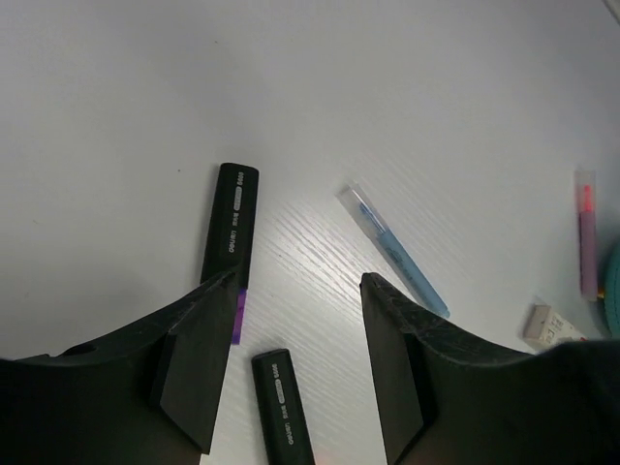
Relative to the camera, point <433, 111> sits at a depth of 29.3 centimetres.
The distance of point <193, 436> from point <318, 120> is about 20.7 centimetres.
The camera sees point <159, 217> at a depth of 21.3 centimetres.
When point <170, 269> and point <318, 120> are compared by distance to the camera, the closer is point <170, 269>.
